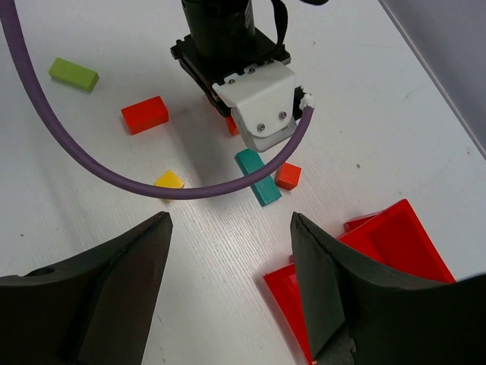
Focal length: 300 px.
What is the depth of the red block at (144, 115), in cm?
34.9
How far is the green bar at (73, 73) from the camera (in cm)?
36.8
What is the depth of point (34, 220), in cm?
32.2
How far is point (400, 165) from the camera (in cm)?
43.8
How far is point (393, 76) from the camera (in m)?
0.480
